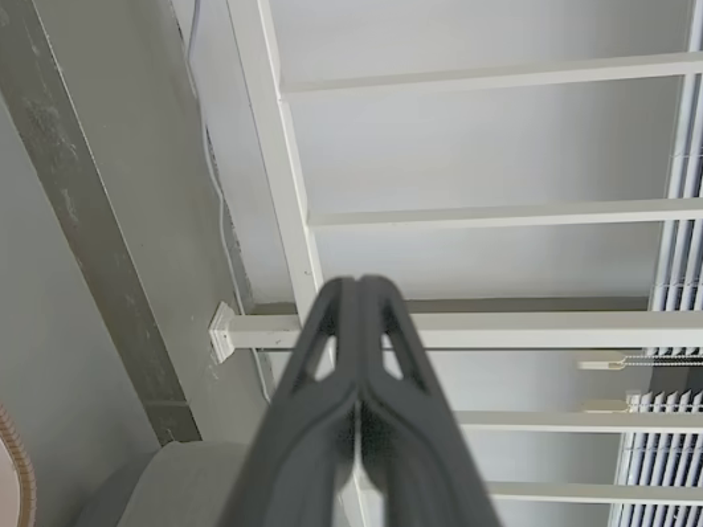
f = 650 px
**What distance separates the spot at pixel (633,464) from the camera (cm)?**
113.4 cm

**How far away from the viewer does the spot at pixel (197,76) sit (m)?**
1.014 m

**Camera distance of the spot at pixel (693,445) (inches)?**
42.9 in

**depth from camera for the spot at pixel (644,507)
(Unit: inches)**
46.4 in

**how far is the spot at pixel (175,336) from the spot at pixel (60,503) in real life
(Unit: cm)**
25.5 cm

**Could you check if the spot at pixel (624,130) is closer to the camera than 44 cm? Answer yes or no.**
No

